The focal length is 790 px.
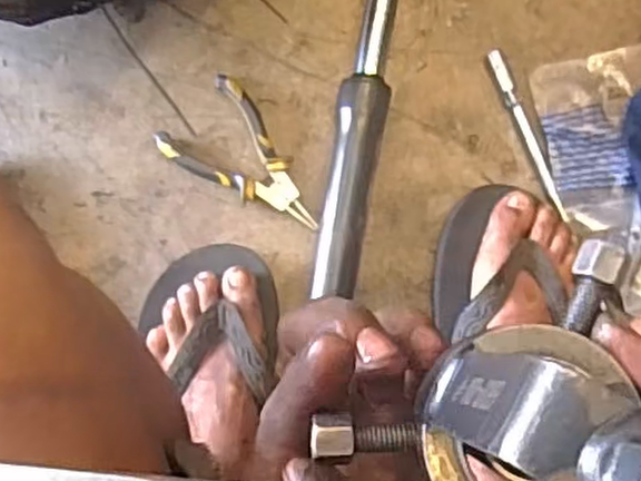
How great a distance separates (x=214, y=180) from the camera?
0.655m

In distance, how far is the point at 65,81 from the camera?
2.176ft

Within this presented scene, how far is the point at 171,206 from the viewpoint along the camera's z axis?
2.148ft

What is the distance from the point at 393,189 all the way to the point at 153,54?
0.764 ft

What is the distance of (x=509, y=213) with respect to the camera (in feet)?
2.047

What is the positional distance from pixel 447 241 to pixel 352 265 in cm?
8.1

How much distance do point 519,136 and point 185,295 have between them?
30.4cm

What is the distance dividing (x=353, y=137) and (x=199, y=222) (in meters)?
0.145

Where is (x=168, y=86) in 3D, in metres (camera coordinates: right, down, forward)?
(-0.129, -0.129, 0.664)

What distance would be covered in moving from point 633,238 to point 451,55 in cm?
21.1

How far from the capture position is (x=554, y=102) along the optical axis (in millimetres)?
657

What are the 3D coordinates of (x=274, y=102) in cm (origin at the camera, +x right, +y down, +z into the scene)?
(-4.0, -11.6, 67.0)

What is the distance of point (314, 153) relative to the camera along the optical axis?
2.172ft

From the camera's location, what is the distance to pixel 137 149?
0.661 meters

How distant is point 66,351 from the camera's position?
0.731 ft

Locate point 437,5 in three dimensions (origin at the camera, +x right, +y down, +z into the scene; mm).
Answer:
(98, -199, 677)

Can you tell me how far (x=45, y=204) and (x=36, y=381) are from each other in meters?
0.467

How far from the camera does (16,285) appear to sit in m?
0.213
